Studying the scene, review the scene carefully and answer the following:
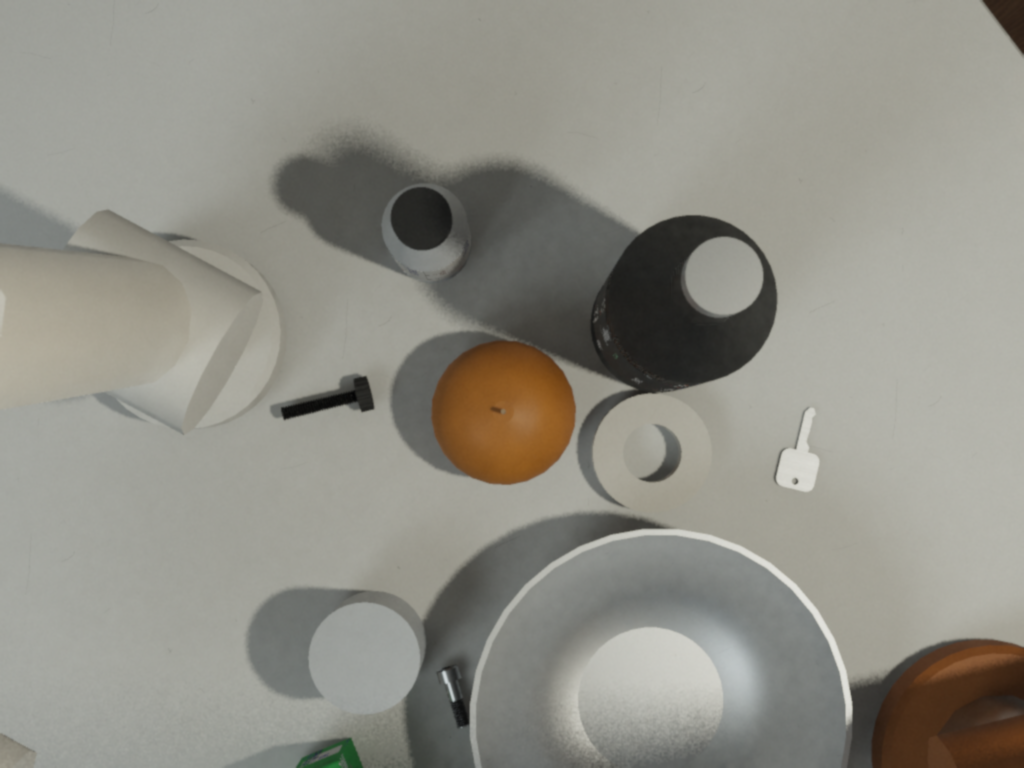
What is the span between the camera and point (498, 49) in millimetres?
984

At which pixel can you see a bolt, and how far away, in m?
(334,401), 0.966 m

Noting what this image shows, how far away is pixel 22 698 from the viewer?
97.3 cm

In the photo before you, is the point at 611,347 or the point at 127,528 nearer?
the point at 611,347

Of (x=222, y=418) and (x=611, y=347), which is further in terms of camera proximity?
(x=222, y=418)

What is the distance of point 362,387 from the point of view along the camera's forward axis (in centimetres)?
96.0

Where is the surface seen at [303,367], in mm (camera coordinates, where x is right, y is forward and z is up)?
(-116, 979, 9)

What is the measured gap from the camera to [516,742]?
0.944m

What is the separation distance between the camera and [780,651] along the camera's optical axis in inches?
37.31

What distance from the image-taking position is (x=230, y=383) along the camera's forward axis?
0.943 meters

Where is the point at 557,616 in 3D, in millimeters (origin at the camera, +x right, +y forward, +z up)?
(25, 952, -126)

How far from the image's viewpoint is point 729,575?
3.080 ft

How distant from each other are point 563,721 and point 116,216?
1.197 ft

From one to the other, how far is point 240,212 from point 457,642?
0.878 feet

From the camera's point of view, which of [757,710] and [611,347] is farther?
[757,710]

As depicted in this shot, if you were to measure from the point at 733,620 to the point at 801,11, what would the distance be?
1.117 feet

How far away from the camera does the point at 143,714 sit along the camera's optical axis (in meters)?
0.973

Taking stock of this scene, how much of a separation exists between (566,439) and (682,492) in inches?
3.02
